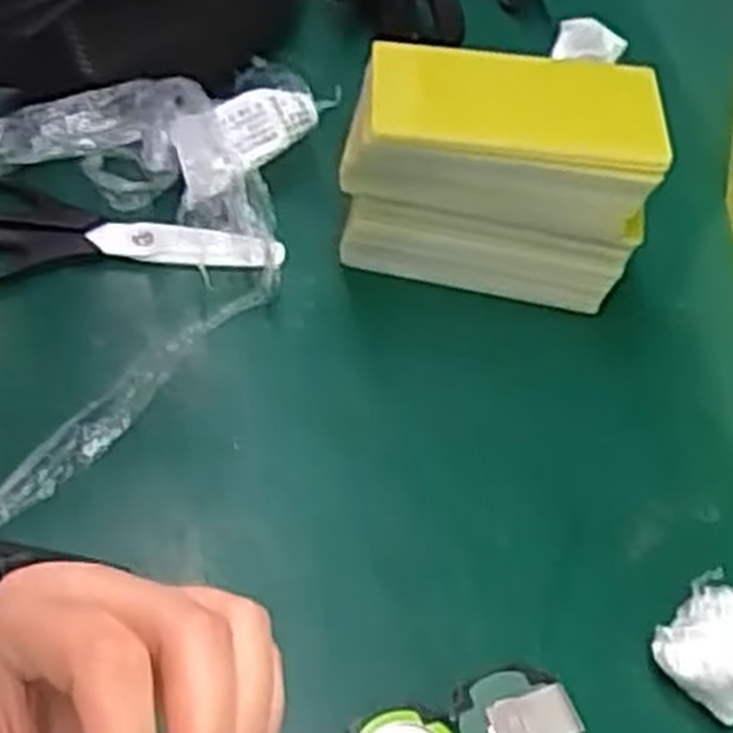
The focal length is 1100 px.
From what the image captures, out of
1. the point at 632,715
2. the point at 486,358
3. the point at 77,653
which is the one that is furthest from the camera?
the point at 486,358

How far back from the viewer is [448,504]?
1.721 ft

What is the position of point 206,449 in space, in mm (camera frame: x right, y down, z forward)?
(-76, 39, 516)

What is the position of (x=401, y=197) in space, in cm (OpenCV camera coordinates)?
(1.8, -8.4, 55.3)

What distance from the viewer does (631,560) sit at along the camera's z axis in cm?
51.8

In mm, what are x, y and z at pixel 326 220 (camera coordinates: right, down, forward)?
(-22, -81, 614)

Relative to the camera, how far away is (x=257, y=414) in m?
0.533

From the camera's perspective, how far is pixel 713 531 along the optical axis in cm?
53.2

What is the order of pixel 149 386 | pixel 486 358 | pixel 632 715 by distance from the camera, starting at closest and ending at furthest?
pixel 632 715 → pixel 149 386 → pixel 486 358

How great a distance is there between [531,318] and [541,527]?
0.127 metres

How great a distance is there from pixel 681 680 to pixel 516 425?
0.485 feet

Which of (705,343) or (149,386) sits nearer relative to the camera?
(149,386)

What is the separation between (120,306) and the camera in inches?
21.99

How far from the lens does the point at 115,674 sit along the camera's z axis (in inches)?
9.61

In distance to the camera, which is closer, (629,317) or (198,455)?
(198,455)

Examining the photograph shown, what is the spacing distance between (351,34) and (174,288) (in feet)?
0.773

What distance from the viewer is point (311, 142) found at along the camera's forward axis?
2.102ft

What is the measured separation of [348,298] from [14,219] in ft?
0.597

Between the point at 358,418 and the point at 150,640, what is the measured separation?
0.980 ft

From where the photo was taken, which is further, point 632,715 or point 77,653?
point 632,715

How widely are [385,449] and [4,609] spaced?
0.959 ft

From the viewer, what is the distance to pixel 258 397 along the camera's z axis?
53.9 cm

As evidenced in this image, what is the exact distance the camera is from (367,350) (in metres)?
0.573
